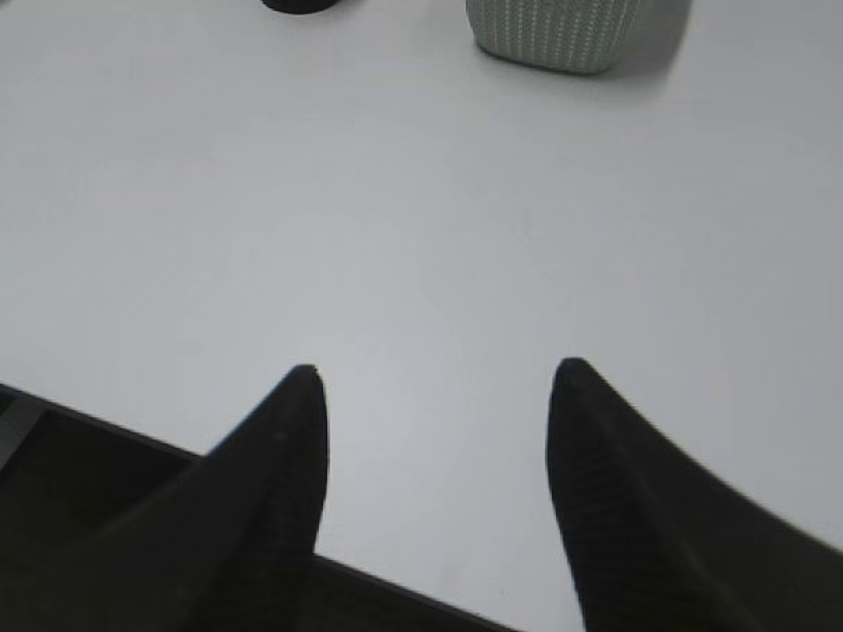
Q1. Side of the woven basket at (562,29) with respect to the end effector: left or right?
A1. right

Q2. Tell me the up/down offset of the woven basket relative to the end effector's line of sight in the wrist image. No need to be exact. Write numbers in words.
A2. up three centimetres

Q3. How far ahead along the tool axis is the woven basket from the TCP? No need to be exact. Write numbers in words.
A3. forty-two centimetres

